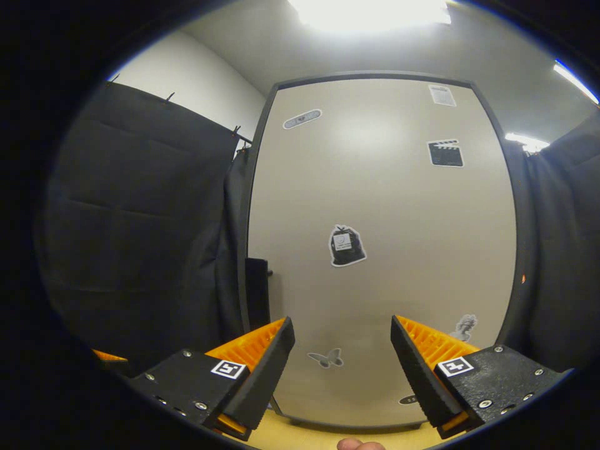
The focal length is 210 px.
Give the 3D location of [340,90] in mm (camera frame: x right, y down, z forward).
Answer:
(52, -252, 254)

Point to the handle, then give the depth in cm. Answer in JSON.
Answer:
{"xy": [257, 294], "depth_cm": 22.1}

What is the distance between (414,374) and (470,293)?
17.2 cm

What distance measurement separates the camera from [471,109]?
17.4 centimetres

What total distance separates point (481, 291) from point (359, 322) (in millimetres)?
160

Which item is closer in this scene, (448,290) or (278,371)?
(278,371)

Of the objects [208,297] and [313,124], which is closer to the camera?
[313,124]

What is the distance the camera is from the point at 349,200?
0.226 meters

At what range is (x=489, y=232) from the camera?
159mm

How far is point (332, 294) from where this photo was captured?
219 mm

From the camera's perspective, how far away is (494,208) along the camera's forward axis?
15.9cm

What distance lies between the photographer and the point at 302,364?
0.727 ft

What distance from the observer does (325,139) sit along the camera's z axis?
247 millimetres

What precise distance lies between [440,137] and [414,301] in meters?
0.245

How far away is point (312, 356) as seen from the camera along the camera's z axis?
0.218 m

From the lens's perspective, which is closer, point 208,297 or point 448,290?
point 448,290

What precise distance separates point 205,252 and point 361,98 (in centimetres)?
86.6

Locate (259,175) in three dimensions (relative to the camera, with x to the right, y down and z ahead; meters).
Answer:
(-0.059, -0.078, 0.273)
